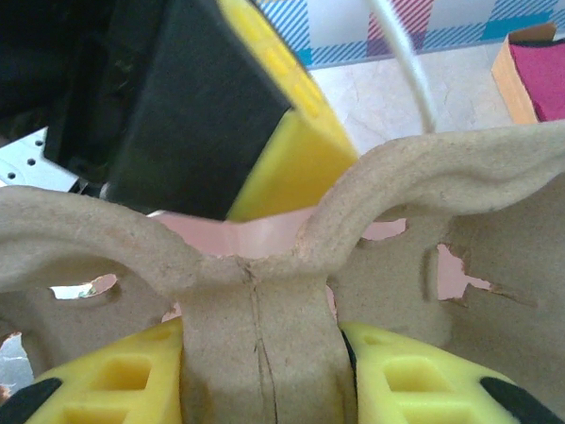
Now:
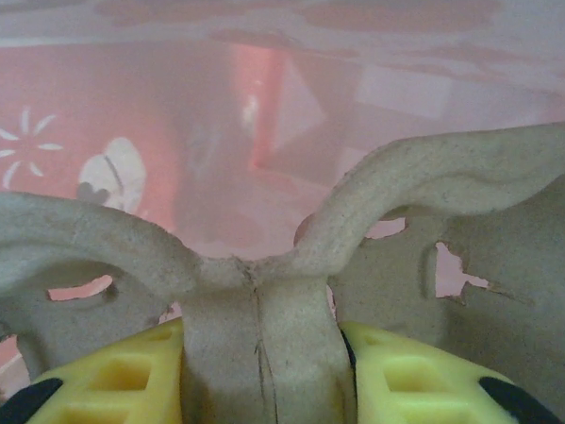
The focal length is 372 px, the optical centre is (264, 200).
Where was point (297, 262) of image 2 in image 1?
moved
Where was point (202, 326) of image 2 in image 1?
moved
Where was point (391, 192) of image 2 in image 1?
moved
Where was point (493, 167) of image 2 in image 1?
moved
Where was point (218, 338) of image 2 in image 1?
moved
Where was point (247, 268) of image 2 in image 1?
moved
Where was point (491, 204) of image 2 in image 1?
moved
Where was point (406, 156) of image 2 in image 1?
moved
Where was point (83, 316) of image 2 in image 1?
moved
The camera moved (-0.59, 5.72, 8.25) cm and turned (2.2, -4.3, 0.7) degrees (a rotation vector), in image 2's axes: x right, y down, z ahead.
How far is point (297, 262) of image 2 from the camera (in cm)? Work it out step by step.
Same point in image 1: it moved, so can't triangulate
Depth: about 6.4 cm
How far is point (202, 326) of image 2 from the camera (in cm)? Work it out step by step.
Same point in image 1: it moved, so can't triangulate
Depth: about 6.8 cm
